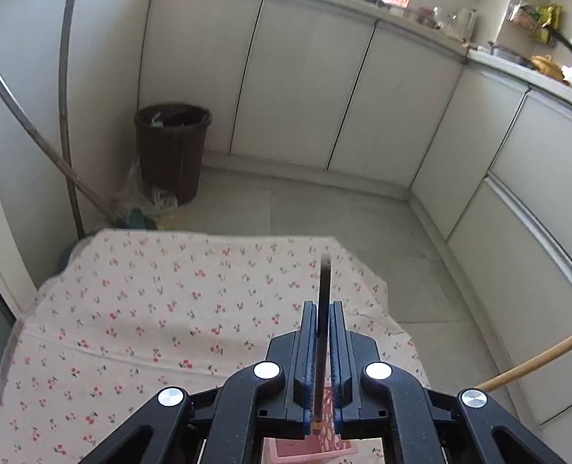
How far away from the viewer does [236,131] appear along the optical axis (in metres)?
1.126

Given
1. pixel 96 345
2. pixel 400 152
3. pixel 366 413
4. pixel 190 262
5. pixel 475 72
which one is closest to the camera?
pixel 366 413

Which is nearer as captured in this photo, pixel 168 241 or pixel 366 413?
pixel 366 413

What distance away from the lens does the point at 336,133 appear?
114.8 centimetres

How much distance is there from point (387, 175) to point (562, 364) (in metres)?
1.028

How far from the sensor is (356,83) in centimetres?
101.3

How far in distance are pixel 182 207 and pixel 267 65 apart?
57.4cm

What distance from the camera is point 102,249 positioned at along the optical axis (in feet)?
1.533

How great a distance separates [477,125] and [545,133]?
317mm

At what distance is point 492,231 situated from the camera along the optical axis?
78.9cm

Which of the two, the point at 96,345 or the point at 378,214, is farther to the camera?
the point at 378,214

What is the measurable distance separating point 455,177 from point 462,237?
0.229 m

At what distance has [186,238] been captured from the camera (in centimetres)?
52.4

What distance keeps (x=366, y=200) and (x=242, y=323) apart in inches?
40.90

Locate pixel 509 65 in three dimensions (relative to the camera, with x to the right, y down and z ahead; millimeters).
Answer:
(695, -550, 676)

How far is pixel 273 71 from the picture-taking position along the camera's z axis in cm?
97.7

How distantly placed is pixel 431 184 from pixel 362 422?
1.255m

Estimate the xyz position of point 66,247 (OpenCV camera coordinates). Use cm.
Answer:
(-59.2, 3.8, 66.6)

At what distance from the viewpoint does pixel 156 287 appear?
0.432m

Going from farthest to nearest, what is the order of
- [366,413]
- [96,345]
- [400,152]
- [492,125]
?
1. [400,152]
2. [492,125]
3. [96,345]
4. [366,413]

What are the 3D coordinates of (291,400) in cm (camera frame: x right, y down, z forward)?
(0.0, 4.2, 6.9)

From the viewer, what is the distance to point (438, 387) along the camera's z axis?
2.139 feet
